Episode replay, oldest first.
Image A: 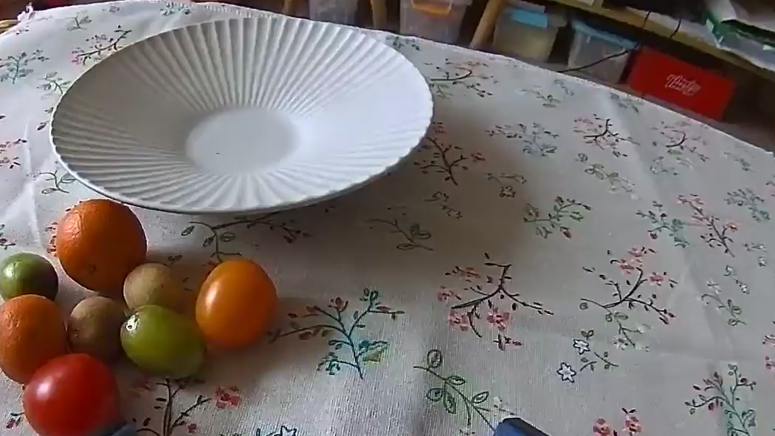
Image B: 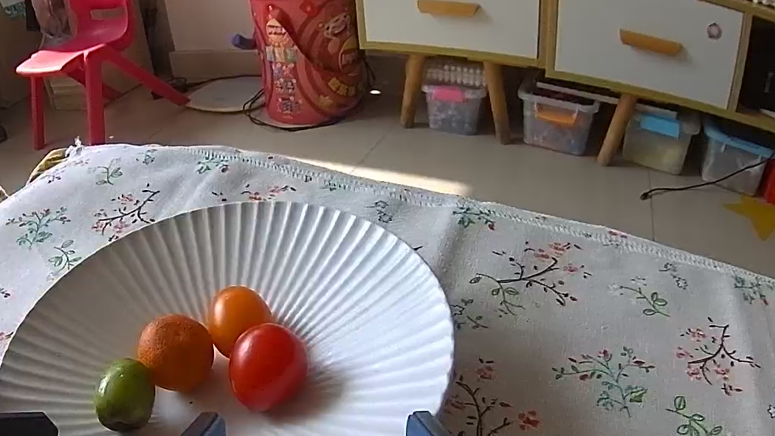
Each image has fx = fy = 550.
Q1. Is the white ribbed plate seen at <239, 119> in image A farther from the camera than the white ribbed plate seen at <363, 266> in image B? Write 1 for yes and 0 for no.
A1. 1

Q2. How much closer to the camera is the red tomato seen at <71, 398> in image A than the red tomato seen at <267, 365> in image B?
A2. 5.1 cm

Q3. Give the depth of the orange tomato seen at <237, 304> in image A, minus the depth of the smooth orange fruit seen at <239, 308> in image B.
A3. -4.6 cm

